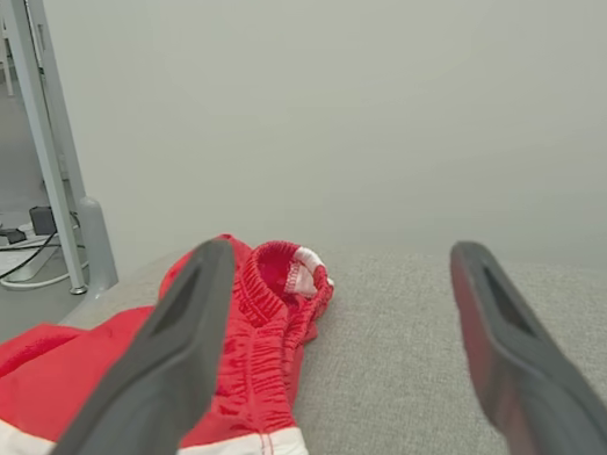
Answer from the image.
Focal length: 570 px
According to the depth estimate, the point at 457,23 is 62.3 cm from the camera.
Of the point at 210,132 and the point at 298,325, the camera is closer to the point at 298,325.
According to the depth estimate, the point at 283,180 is 79.7 cm from the camera.
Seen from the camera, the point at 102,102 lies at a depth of 85.6 cm.
